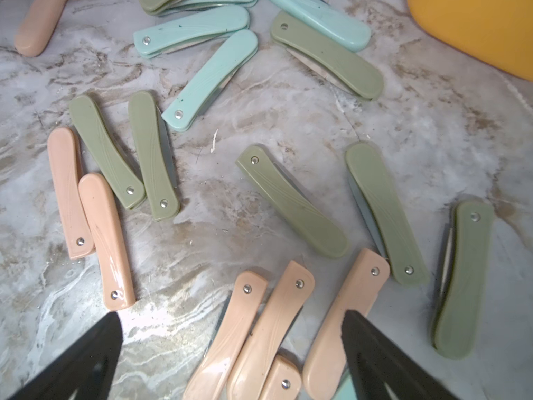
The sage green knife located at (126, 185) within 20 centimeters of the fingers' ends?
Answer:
Yes.
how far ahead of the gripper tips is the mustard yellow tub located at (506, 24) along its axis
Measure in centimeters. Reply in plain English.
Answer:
The along-axis distance from the fingertips to the mustard yellow tub located at (506, 24) works out to 11.1 centimeters.
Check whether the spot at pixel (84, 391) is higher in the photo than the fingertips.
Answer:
No.
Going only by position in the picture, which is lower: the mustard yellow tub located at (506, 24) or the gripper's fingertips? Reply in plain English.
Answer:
The gripper's fingertips are lower in the picture.
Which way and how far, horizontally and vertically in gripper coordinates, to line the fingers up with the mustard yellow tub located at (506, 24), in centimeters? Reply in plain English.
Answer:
To line the gripper up with the mustard yellow tub located at (506, 24) in its own frame, it should move 16.8 centimeters to the right and 10.9 centimeters up.
